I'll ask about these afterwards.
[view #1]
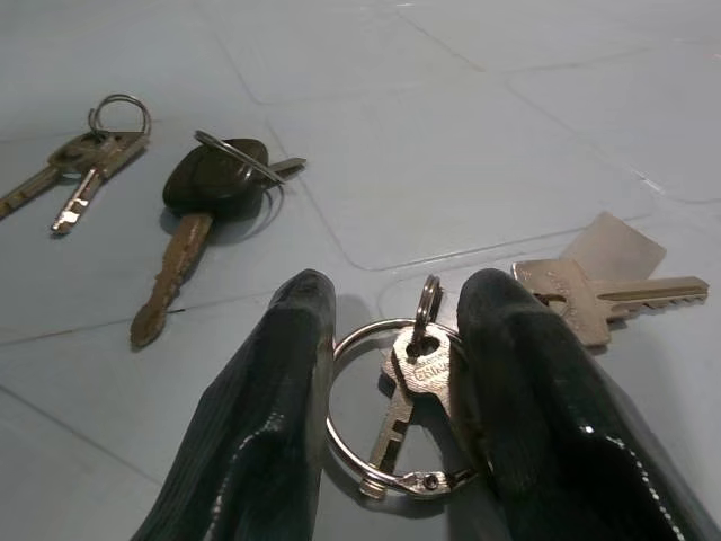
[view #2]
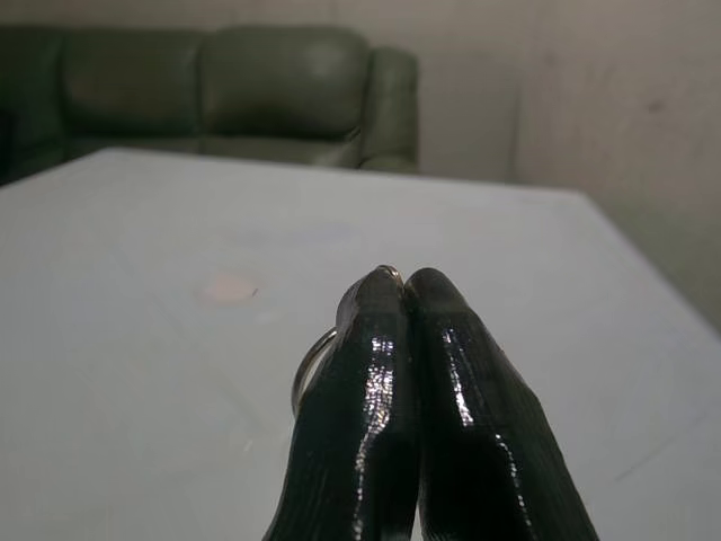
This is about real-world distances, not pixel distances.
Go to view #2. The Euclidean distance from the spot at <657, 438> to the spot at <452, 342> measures 25.0 centimeters.
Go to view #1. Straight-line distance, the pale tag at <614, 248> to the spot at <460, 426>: 7.6 centimeters.
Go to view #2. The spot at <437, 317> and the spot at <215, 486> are 18.8 centimeters apart.
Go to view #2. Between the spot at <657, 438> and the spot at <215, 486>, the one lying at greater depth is the spot at <657, 438>.
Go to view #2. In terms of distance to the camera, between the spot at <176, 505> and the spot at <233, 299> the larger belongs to the spot at <233, 299>.
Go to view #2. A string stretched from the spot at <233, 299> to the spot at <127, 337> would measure 8.0 centimeters.
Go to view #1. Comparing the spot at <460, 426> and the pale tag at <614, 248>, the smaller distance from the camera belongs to the spot at <460, 426>.
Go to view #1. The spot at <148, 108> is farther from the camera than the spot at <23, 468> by 9.9 centimeters.
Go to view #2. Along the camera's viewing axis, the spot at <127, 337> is 30.9 centimeters out.
